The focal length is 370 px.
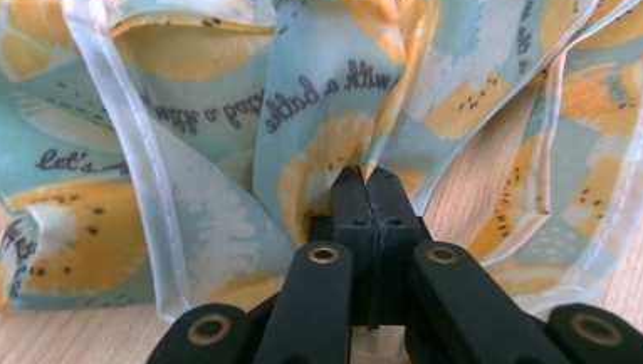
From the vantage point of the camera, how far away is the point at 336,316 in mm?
56

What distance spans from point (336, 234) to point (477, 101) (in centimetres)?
6.1

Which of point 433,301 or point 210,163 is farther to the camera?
point 210,163

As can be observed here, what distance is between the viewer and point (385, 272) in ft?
0.261

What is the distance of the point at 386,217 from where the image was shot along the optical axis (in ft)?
0.267

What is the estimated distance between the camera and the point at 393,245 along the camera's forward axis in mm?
78

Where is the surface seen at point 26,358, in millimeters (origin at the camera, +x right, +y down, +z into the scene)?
(-98, 58, 121)

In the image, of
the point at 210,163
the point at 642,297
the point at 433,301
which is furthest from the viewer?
the point at 642,297

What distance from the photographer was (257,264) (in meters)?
0.096

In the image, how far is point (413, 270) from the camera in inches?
2.75

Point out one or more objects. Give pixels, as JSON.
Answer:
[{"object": "cloth", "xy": [321, 101]}]

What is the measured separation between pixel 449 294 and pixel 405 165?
5.7cm

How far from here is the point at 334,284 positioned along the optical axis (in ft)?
0.208

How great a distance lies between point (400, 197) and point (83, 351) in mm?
116

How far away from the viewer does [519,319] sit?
54mm

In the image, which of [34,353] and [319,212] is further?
[34,353]

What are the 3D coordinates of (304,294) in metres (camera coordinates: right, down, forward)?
(-0.003, 0.019, 0.061)

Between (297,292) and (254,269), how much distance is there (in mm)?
38
